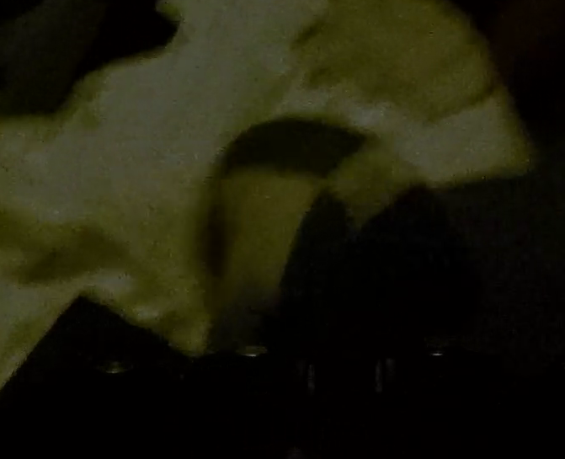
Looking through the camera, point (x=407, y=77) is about 33.4 inches away.
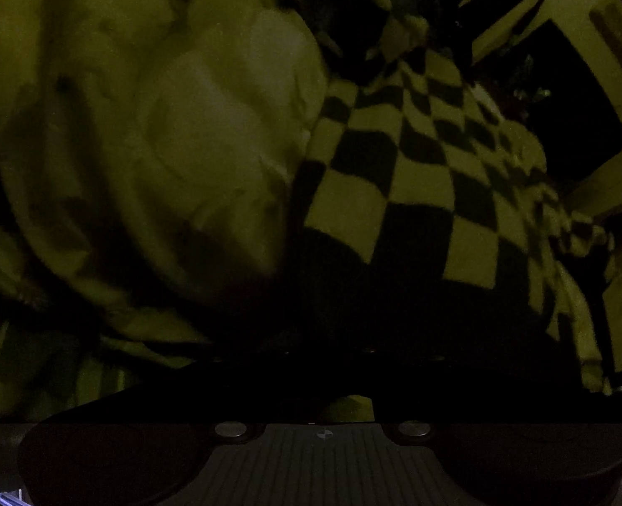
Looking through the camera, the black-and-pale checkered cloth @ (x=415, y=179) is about 9.0 inches away.
